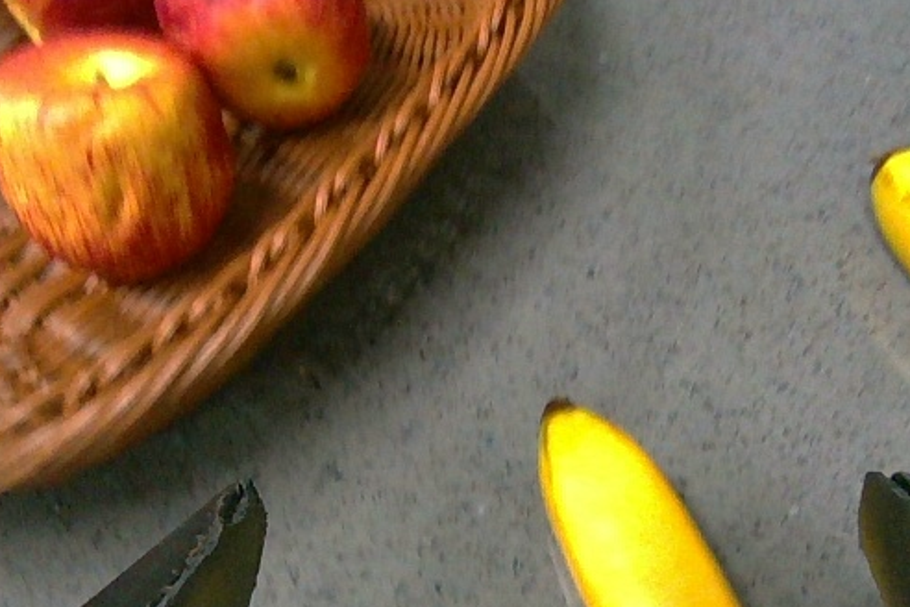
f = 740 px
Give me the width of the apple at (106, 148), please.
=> ~6.3 centimetres
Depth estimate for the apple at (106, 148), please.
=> ~19.7 centimetres
